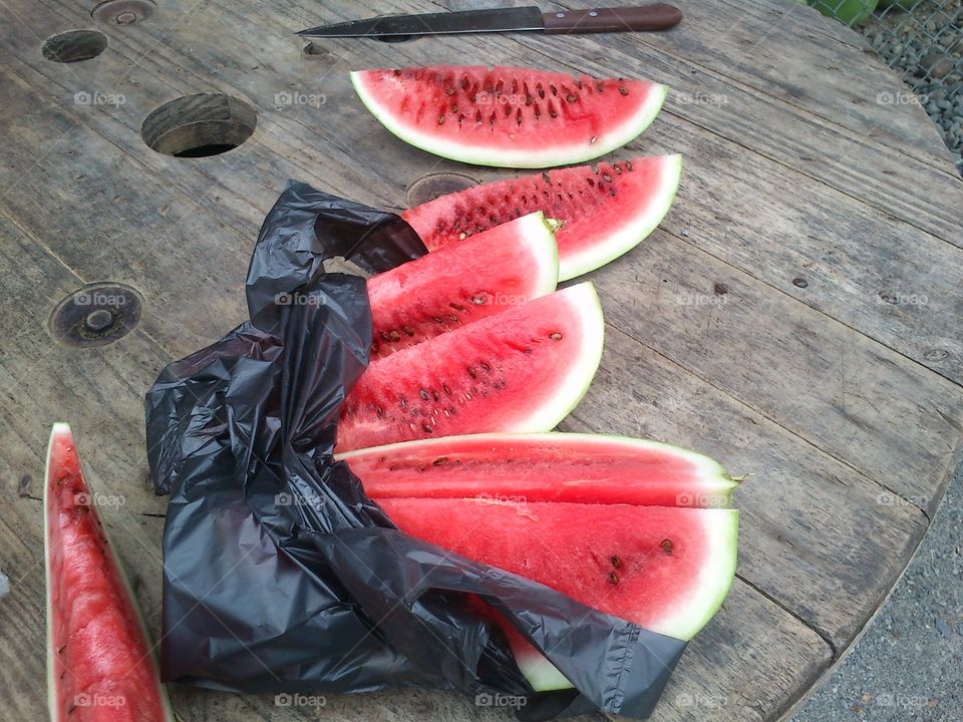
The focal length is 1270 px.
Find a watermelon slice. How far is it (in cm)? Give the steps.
Position in the image: (543, 469)
Edge pixels: (338, 457), (735, 484)
Size in pixels = sqrt((735 - 338)^2 + (484 - 457)^2) = 398 px
Real size: about 27.0 cm
Depth = focal length * real size / size in pixels = 1270 * 27.0 / 398 = 86.2 cm
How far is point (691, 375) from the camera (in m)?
0.959
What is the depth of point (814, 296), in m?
1.015
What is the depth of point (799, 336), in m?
0.985
